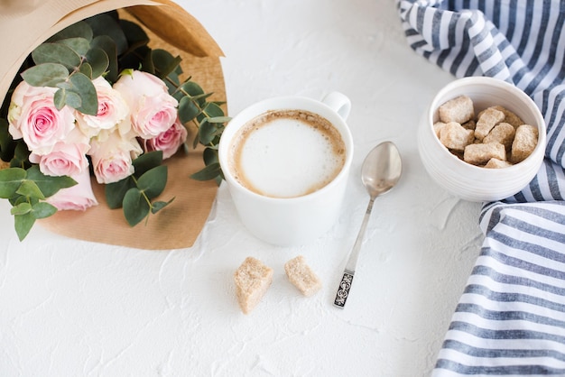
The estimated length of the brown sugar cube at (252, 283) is 3.6 centimeters.
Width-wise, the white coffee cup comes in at 8.3 centimeters.
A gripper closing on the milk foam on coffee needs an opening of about 7.6 centimeters.
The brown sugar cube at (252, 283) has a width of 2.3 centimeters.
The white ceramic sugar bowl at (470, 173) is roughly 8.4 centimeters across.
